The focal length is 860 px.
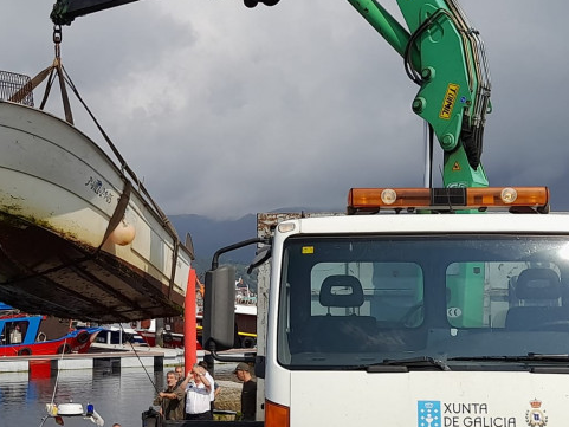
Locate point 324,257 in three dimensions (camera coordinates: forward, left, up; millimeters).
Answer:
(4708, -218, -238)

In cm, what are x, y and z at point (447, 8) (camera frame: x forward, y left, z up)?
(866, -163, 204)

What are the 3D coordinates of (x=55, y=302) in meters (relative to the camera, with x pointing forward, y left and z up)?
(12.47, 3.33, -1.29)

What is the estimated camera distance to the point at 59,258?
1055cm

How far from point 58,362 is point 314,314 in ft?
108

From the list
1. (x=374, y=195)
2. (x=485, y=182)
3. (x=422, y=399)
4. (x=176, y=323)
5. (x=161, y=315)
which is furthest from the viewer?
(x=176, y=323)

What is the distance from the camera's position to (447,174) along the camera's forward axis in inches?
316

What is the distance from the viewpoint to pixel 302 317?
4.55m

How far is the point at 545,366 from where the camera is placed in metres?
4.23

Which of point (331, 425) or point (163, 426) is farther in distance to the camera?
point (163, 426)

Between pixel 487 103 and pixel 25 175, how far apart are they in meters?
5.14

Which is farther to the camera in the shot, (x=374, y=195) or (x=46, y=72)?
(x=46, y=72)

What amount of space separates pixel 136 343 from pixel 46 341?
10763mm

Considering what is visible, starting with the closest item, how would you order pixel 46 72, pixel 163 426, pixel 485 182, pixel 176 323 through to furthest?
pixel 163 426 → pixel 485 182 → pixel 46 72 → pixel 176 323

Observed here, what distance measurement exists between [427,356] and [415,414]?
0.32 meters

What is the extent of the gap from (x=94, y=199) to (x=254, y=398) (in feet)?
10.1

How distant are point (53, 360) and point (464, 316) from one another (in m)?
35.8

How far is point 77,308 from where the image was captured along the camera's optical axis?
1288 cm

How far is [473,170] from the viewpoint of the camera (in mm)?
8086

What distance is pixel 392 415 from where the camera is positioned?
4169 millimetres

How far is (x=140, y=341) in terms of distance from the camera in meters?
53.1

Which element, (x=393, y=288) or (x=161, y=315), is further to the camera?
(x=161, y=315)

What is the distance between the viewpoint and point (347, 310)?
15.0 feet
